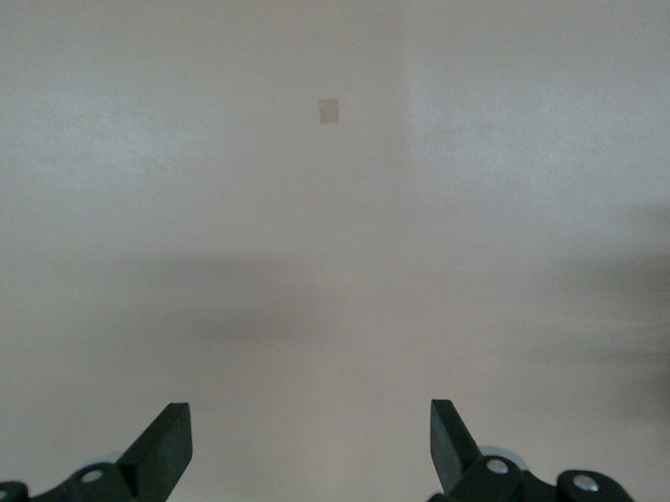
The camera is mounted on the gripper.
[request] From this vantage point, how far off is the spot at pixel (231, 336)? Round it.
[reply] 57 centimetres.
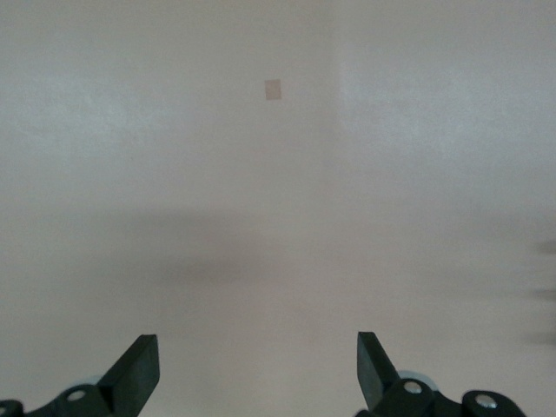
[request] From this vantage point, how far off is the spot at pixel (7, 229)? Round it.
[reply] 58 centimetres.
